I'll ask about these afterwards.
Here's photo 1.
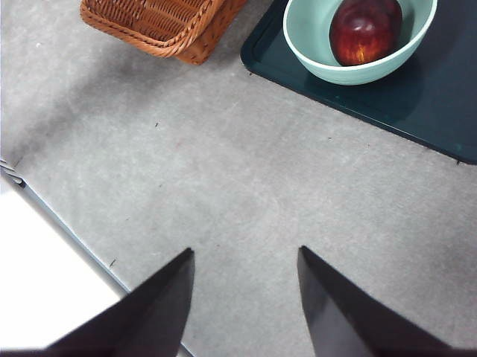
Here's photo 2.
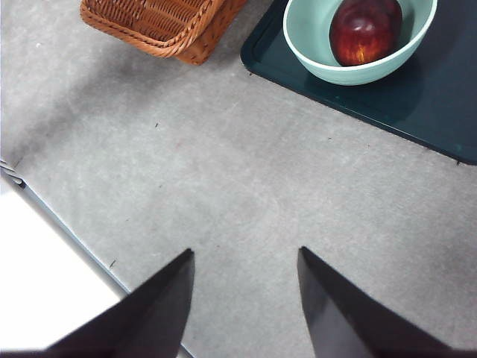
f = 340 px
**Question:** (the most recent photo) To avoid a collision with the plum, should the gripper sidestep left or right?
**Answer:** Left

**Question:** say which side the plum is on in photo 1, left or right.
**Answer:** Right

